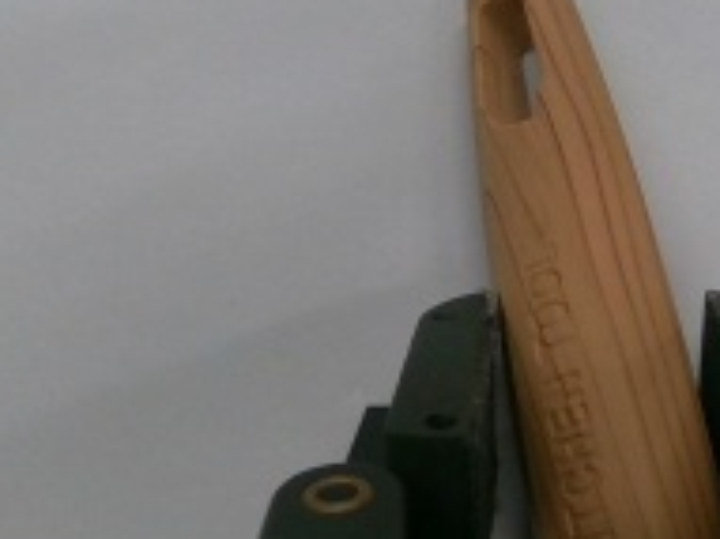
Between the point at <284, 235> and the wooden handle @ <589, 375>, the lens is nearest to the wooden handle @ <589, 375>.
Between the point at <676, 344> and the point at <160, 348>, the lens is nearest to the point at <676, 344>.
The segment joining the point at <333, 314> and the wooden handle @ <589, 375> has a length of 0.043 m.
